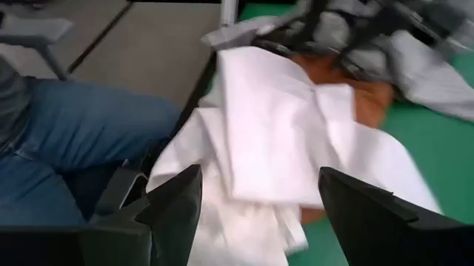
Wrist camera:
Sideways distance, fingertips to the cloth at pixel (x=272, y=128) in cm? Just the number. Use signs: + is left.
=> -2.3
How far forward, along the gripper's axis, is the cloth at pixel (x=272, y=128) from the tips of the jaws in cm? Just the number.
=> 12.0
